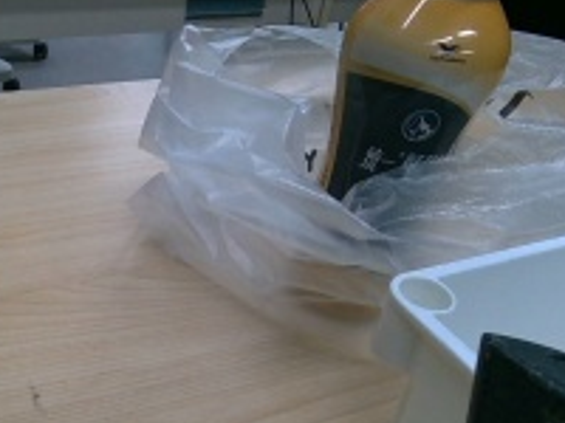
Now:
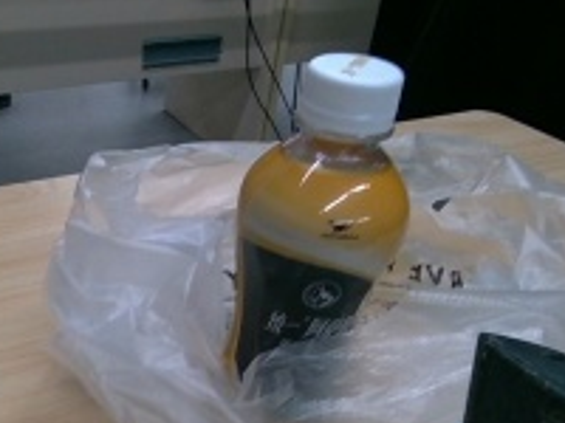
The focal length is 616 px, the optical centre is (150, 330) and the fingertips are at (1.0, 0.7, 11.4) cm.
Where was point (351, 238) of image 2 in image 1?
[458, 61]
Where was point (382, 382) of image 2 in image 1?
[481, 195]
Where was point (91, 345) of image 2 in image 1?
[200, 168]
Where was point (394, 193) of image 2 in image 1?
[499, 26]
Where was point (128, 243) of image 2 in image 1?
[232, 85]
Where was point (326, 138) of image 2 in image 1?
out of view
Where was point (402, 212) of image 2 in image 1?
[503, 53]
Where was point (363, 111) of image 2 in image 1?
out of view
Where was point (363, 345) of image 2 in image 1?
[459, 170]
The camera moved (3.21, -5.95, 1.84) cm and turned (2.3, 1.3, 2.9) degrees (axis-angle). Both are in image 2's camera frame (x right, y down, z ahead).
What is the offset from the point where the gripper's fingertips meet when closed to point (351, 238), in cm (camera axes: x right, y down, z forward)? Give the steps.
Match in image 1: (458, 61)
Lens distortion: small
With the camera's turn undone = (458, 61) rotated by (-2.3, -1.3, -2.9) degrees = (423, 78)
Shift in y = 78 - 238 = -160 px
Pixels from centre = 78 - 330 = -252 px
Depth = (focal length * move down - pixels from centre * move ahead) / shift = (616 * (-5.95) - (-252) * 1.84) / (-160) = (-3665.2 - (-463.68)) / (-160) = -3201.52 / (-160) = 20.0 cm
Right of the camera = (x - centre x) * depth / focal length = (351 - 150) * 20.0 / 616 = 6.5 cm
Down from the camera = (y - centre y) * depth / focal length = (238 - 330) * 20.0 / 616 = -3.0 cm
Offset = (right, down, depth) - fingertips = (6.5, -3.0, 20.0) - (1.0, 0.7, 11.4) = (5.5, -3.7, 8.6) cm
Between the fingers? no
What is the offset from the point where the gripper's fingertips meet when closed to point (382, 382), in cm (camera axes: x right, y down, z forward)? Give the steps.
Match in image 1: (481, 195)
Lens distortion: small
With the camera's turn undone = (481, 195) rotated by (-2.3, -1.3, -2.9) degrees = (454, 206)
Shift in y = 206 - 382 = -176 px
Pixels from centre = 206 - 330 = -124 px
Depth = (focal length * move down - pixels from centre * move ahead) / shift = (616 * (-5.95) - (-124) * 1.84) / (-176) = (-3665.2 - (-228.16)) / (-176) = -3437.04 / (-176) = 19.5 cm
Right of the camera = (x - centre x) * depth / focal length = (382 - 150) * 19.5 / 616 = 7.3 cm
Down from the camera = (y - centre y) * depth / focal length = (382 - 330) * 19.5 / 616 = 1.6 cm
Offset = (right, down, depth) - fingertips = (7.3, 1.6, 19.5) - (1.0, 0.7, 11.4) = (6.3, 0.9, 8.1) cm
Between the fingers? no
